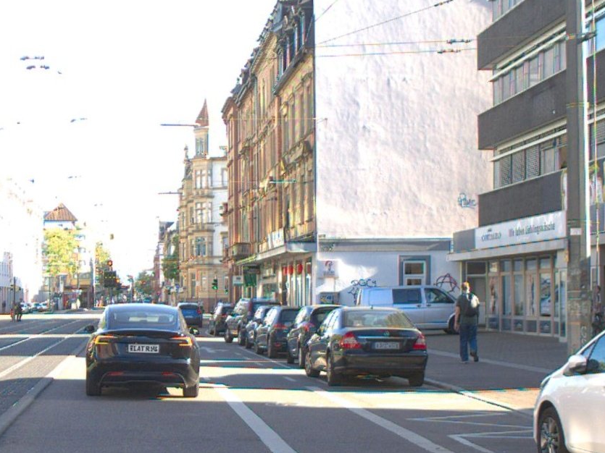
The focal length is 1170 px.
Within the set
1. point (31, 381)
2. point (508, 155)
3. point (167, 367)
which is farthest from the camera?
point (508, 155)

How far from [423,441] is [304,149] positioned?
43.1 metres

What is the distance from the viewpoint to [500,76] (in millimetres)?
46504

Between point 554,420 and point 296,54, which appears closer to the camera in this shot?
point 554,420

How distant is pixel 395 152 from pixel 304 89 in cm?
553

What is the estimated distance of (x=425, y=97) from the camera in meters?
54.6

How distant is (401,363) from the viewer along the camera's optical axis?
21.7 m

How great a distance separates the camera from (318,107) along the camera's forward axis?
2120 inches

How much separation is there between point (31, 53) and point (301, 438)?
10.1 meters

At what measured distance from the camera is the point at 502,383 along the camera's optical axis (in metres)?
21.9

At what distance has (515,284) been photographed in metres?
45.8

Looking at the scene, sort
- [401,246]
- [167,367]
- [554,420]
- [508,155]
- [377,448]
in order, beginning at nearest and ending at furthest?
[554,420]
[377,448]
[167,367]
[508,155]
[401,246]

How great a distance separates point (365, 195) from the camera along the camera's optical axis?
177 feet

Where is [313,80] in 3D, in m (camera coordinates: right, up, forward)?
(0.44, 6.38, 54.63)

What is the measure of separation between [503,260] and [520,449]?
1384 inches

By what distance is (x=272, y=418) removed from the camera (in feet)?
49.9

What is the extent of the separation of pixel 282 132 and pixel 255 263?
12.0 metres

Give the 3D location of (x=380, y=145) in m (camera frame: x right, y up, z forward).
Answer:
(3.45, 3.50, 54.14)

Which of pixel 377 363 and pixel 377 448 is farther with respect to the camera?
pixel 377 363

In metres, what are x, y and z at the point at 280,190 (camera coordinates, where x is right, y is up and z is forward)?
(-1.28, 1.92, 65.77)

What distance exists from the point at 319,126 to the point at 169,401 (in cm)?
3731

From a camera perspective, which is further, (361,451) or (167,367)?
(167,367)

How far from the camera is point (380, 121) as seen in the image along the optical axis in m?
54.2
